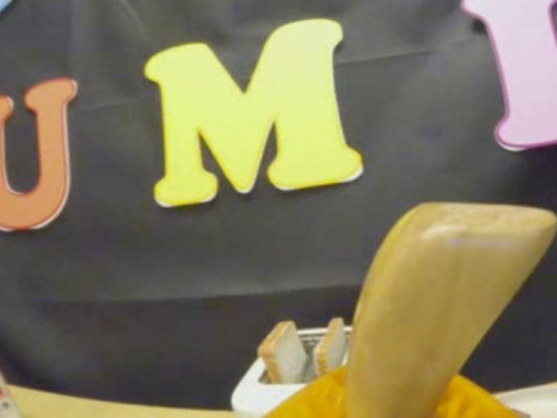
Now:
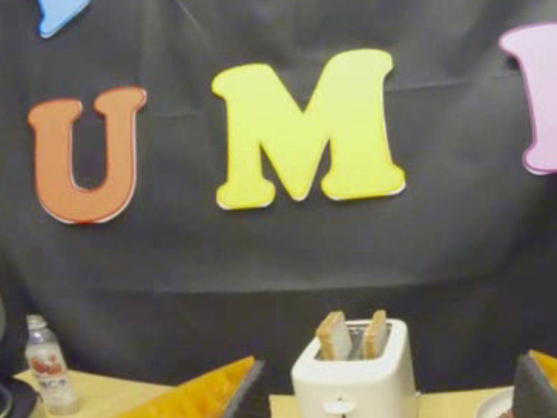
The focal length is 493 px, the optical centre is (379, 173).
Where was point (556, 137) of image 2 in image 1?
[531, 108]
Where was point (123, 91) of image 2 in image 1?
[53, 83]
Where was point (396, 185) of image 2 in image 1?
[352, 169]
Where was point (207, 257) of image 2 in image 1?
[152, 261]
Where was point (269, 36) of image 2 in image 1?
[205, 12]
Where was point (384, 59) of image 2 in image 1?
[332, 29]
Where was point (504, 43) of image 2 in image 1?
[467, 5]
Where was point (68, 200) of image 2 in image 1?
[3, 206]
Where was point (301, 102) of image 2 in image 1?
[241, 82]
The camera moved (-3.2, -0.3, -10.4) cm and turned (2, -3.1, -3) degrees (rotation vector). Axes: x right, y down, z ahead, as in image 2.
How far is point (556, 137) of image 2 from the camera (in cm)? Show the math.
Same point in image 1: (531, 108)
Lens distortion: too large to triangulate
Depth by eye ≈ 83.5 cm
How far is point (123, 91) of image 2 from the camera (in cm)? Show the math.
Same point in image 1: (53, 83)
Lens distortion: too large to triangulate
Depth by eye ≈ 91.0 cm
